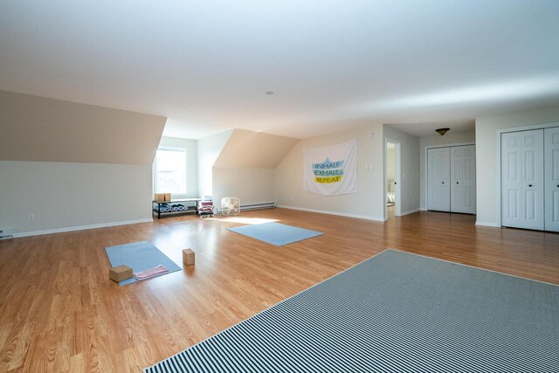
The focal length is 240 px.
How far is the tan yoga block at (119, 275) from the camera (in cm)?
270.5
